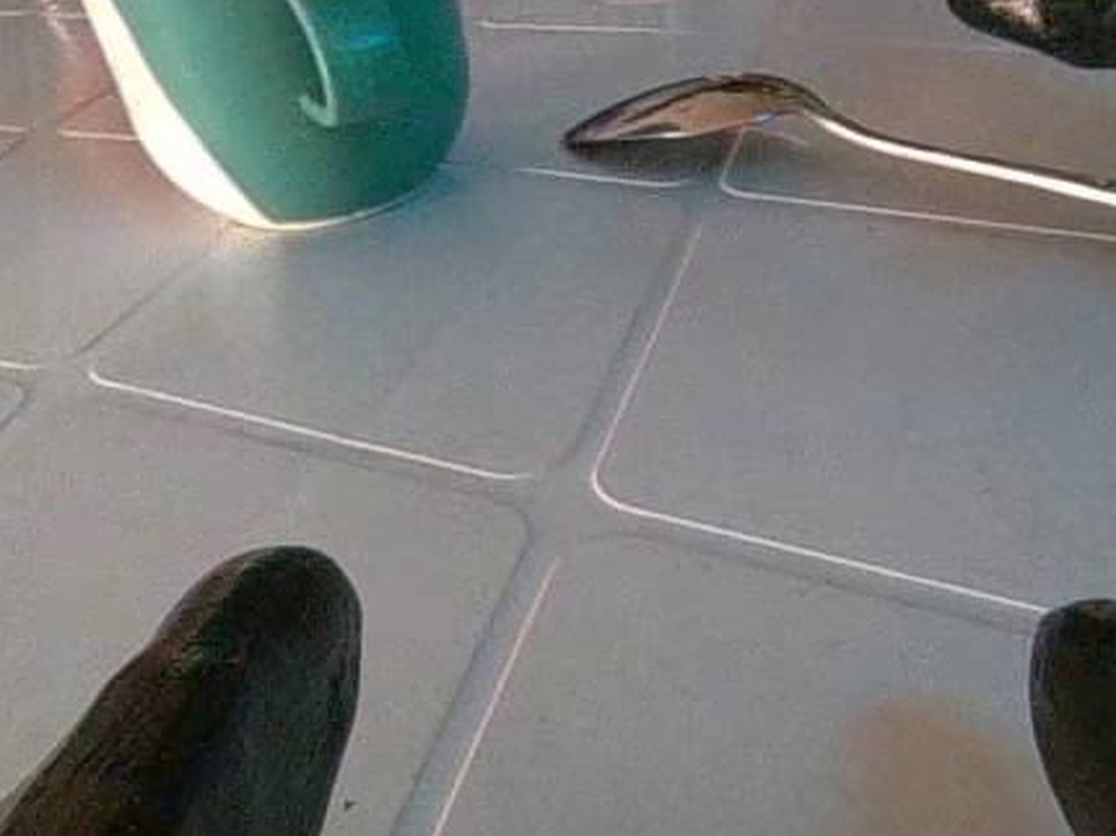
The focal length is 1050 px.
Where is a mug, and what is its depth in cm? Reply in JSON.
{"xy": [286, 63], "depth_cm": 20.0}
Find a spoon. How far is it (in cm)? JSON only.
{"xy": [696, 107], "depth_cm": 24.0}
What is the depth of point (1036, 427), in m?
0.159
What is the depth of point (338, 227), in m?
0.237
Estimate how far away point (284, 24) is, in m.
0.195
